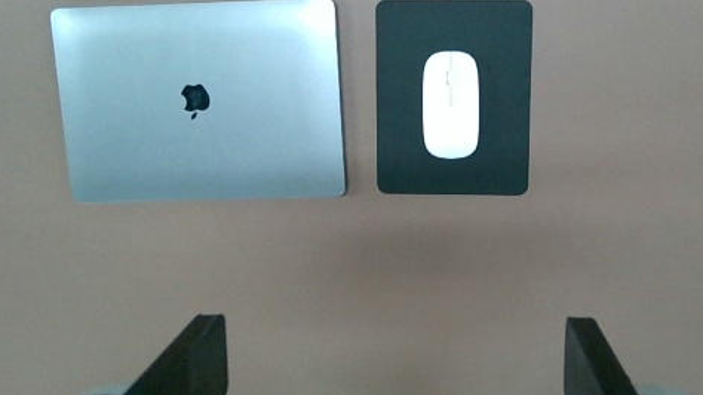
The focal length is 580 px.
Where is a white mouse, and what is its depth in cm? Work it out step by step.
Pixel: (450, 76)
Endpoints: (450, 51), (450, 158)
Apparent size = 158 - 51 = 107 px
True size ≈ 11.4 cm
Depth = focal length × true size / apparent size = 580 × 11.4 / 107 = 61.8 cm
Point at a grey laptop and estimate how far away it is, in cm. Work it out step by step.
Pixel: (193, 100)
Endpoints: (61, 107), (340, 97)
Apparent size = √((340 - 61)² + (107 - 97)²) = 279 px
True size ≈ 30.5 cm
Depth = focal length × true size / apparent size = 580 × 30.5 / 279 = 63.4 cm
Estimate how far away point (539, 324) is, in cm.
64.5
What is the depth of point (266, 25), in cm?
59.9
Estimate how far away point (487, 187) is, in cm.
62.4
